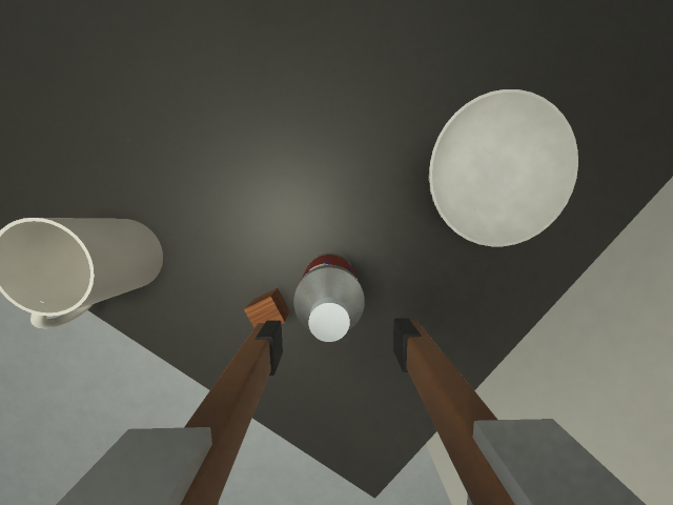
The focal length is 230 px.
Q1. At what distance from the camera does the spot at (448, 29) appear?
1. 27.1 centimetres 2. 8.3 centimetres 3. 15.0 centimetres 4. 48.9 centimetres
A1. 1

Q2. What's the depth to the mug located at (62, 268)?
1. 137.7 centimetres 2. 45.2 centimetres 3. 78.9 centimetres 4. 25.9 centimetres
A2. 4

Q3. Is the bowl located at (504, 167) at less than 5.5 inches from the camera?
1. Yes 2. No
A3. 2

